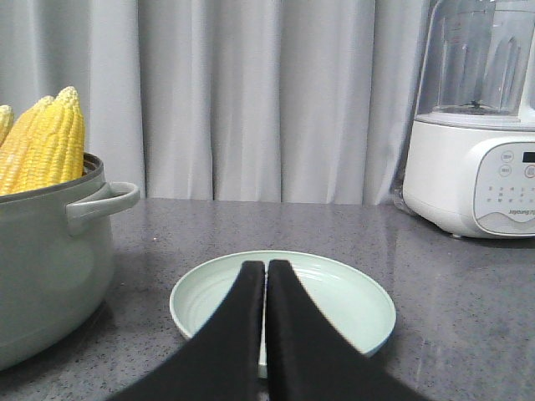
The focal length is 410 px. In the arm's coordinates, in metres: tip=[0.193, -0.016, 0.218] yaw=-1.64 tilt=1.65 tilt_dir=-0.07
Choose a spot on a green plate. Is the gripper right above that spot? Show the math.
Green plate: pixel (335, 296)
Where the gripper would land: below the picture
Offset right in the picture: about 0.076 m
Offset up in the picture: about 0.261 m
Picture right, in the arm's axes = (cos(yaw), sin(yaw)) = (cos(-1.64), sin(-1.64)) = (-0.069, -0.998)
Picture up, in the arm's axes = (-sin(yaw), cos(yaw)) = (0.998, -0.069)
Move = offset right * picture right + offset up * picture up = 0.076 * (-0.069, -0.998) + 0.261 * (0.998, -0.069) = (0.255, -0.094) m
Target = tip + move = (0.193, -0.016) + (0.255, -0.094) = (0.448, -0.110) m
Distance to move = sqrt(0.255^2 + (-0.094)^2) = 0.272 m
Lined up (within 0.02 m)? 0.272 >= 0.02, so no
